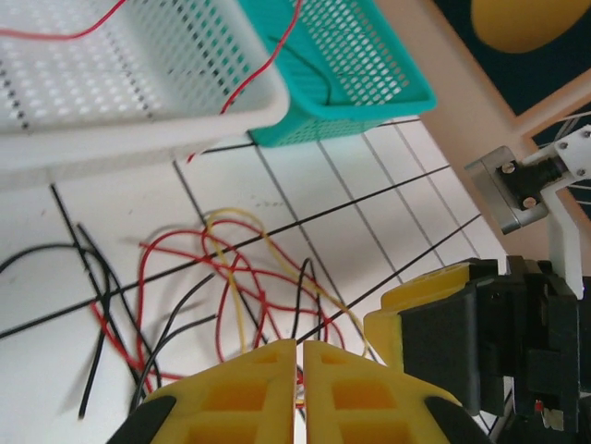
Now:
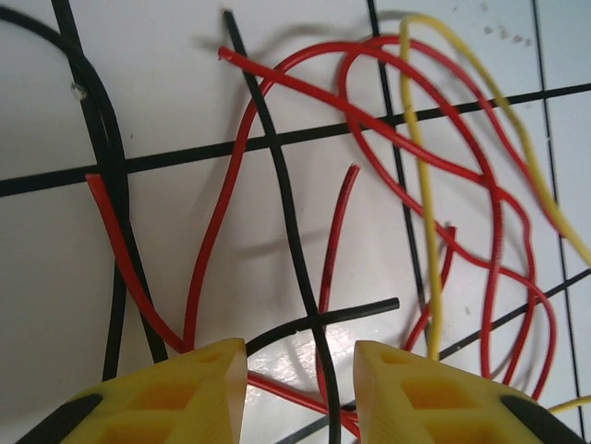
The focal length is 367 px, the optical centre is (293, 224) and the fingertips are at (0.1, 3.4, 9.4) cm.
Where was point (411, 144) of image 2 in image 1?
[223, 264]
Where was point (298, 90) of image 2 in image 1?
[166, 251]
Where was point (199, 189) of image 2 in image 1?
[133, 300]
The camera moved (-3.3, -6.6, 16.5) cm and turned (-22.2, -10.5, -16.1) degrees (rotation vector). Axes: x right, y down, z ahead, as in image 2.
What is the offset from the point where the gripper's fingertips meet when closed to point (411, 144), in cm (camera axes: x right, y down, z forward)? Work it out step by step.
Same point in image 1: (223, 264)
Lens distortion: small
Corrected for the turn = (223, 264) rotated by (22.2, 10.5, 16.1) degrees = (302, 109)
Parallax in x = 302 - 411 = -109 px
Pixels from centre = 302 - 293 = 9 px
Depth = (focal length * move right - pixels from centre * move ahead) / parallax = (367 * (-3.3) - 9 * 16.5) / (-109) = (-1211.1 - 148.5) / (-109) = -1359.6 / (-109) = 12.5 cm
Right of the camera = (x - centre x) * depth / focal length = (411 - 293) * 12.5 / 367 = 4.0 cm
Down from the camera = (y - centre y) * depth / focal length = (144 - 224) * 12.5 / 367 = -2.7 cm
Offset = (right, down, depth) - fingertips = (4.0, -2.7, 12.5) - (0.1, 3.4, 9.4) = (3.9, -6.1, 3.1) cm
Between the fingers? no
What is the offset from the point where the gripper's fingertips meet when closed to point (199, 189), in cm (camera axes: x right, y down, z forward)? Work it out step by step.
Same point in image 1: (133, 300)
Lens distortion: small
Corrected for the turn = (133, 300) rotated by (22.2, 10.5, 16.1) degrees = (212, 121)
Parallax in y = 121 - 189 = -68 px
Pixels from centre = 121 - 224 = -103 px
Depth = (focal length * move down - pixels from centre * move ahead) / parallax = (367 * (-6.6) - (-103) * 16.5) / (-68) = (-2422.2 - (-1699.5)) / (-68) = -722.7 / (-68) = 10.6 cm
Right of the camera = (x - centre x) * depth / focal length = (199 - 293) * 10.6 / 367 = -2.7 cm
Down from the camera = (y - centre y) * depth / focal length = (189 - 224) * 10.6 / 367 = -1.0 cm
Offset = (right, down, depth) - fingertips = (-2.7, -1.0, 10.6) - (0.1, 3.4, 9.4) = (-2.8, -4.4, 1.2) cm
Between the fingers? no
